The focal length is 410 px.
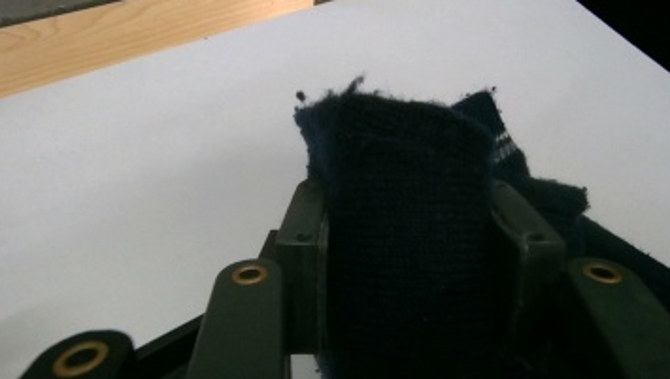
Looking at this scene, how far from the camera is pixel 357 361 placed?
0.08m

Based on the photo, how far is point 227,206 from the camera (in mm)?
263

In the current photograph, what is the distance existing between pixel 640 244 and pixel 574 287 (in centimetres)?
29.4

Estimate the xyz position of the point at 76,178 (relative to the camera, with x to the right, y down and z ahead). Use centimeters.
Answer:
(-15.9, -0.7, 26.0)

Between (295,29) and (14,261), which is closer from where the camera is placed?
(14,261)

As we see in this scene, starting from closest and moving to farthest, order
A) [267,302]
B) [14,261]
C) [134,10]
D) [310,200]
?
[267,302], [310,200], [14,261], [134,10]

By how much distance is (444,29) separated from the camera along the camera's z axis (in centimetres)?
38.6

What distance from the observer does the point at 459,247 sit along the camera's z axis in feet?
0.26

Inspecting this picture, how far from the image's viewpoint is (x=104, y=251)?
0.24 m

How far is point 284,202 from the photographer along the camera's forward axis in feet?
0.89

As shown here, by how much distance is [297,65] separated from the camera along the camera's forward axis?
0.33 meters

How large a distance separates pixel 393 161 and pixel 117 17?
0.37 metres

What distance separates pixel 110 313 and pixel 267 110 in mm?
165

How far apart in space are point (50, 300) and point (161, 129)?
122mm

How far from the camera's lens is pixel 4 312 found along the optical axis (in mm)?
218

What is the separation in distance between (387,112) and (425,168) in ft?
0.05

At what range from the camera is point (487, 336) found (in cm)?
8.2

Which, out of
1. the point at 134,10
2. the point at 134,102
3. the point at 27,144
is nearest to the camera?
the point at 27,144

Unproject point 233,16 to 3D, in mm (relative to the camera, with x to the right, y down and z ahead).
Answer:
(-94, -161, 382)

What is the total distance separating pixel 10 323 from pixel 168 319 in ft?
0.25

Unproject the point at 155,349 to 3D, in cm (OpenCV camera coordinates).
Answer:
(-2.8, 2.5, 6.6)

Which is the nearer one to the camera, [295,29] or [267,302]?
[267,302]
